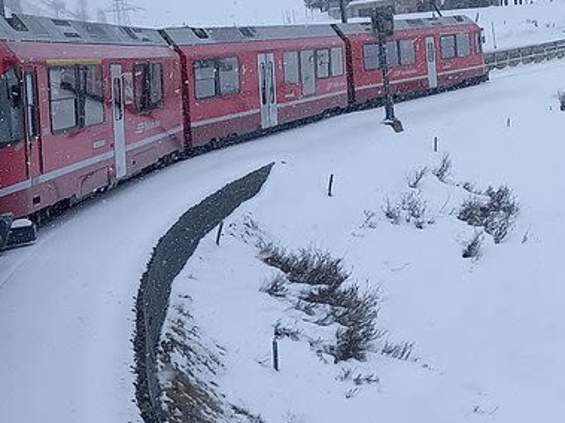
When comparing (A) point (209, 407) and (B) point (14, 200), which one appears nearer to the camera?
(A) point (209, 407)

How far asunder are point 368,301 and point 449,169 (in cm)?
894

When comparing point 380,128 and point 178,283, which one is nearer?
point 178,283

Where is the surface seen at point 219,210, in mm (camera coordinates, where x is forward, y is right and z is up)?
(14557, -963, 12)

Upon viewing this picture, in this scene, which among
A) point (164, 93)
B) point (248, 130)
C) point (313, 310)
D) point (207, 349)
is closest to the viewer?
point (207, 349)

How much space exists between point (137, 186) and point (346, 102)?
12.4m

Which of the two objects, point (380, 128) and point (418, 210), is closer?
point (418, 210)

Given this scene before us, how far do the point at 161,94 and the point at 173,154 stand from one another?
2105 millimetres

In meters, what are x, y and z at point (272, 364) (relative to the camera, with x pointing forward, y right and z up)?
(10.74, -0.12, -1.72)

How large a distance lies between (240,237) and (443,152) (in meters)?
9.87

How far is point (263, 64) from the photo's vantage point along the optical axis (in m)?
22.7

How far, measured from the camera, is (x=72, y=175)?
44.1 ft

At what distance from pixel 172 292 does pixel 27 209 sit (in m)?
2.47

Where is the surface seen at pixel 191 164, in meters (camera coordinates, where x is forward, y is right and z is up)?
(18.94, -1.82, 0.94)

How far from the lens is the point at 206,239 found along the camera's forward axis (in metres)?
13.9

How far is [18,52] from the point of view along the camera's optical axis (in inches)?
467

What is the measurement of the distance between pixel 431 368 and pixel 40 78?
652 cm

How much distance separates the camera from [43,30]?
13.3 meters

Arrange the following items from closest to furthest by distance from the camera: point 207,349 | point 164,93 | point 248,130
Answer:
1. point 207,349
2. point 164,93
3. point 248,130

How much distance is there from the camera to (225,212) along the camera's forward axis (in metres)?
14.9

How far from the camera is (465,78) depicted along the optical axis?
34979 mm

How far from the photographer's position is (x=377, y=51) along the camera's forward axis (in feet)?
94.1

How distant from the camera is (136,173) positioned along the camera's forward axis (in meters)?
17.3
